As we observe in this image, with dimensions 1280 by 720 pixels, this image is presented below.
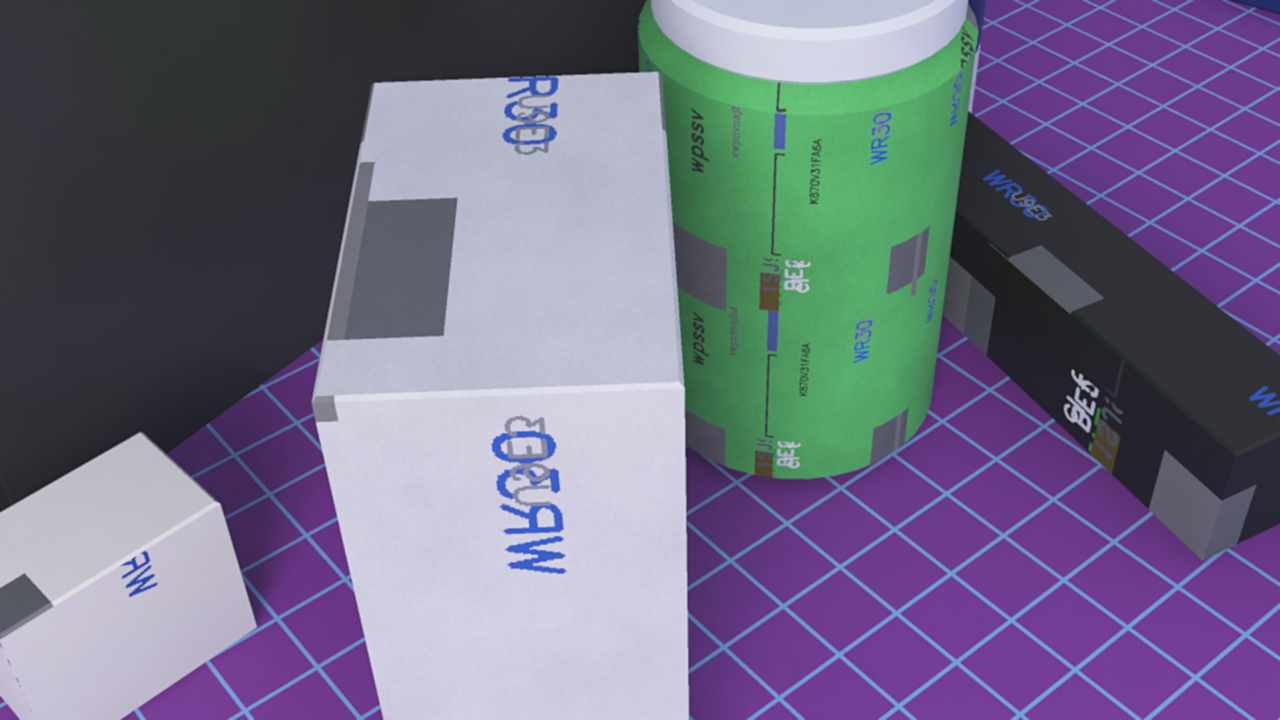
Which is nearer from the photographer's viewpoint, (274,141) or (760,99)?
(760,99)

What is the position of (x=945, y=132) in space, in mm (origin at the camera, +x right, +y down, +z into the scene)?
(77, -57, 395)

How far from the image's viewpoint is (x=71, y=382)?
437 mm

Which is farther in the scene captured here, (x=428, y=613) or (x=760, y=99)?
(x=760, y=99)

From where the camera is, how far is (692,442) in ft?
1.519

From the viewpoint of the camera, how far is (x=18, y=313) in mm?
413

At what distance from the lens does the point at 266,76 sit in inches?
17.73

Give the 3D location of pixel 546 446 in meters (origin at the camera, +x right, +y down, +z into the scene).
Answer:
(-0.016, 0.015, 0.274)

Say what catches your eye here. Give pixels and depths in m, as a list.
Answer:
- box (512, 401): 0.267 m

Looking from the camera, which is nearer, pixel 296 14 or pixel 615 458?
pixel 615 458

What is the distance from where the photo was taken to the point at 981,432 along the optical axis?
0.475 meters

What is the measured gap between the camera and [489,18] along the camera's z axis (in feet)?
1.706

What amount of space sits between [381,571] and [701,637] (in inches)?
5.72

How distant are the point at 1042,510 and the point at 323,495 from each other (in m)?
0.209

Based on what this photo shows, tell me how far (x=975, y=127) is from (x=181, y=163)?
0.837ft

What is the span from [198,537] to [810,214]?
0.173 metres

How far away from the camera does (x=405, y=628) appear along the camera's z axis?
1.003ft

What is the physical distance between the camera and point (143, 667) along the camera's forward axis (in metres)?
0.402
